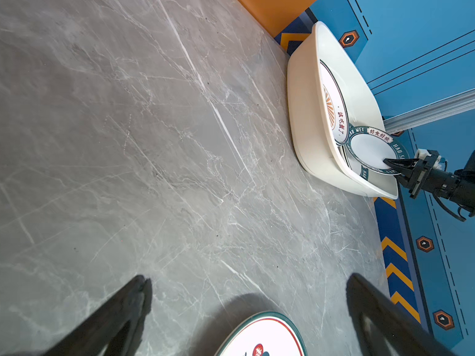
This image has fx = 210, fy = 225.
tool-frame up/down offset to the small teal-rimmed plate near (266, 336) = Down: 199 millimetres
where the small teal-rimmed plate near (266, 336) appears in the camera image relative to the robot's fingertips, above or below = Below
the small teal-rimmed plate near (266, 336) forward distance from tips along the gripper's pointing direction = 79 millimetres
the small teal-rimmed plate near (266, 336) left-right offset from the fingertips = Right: 25 millimetres
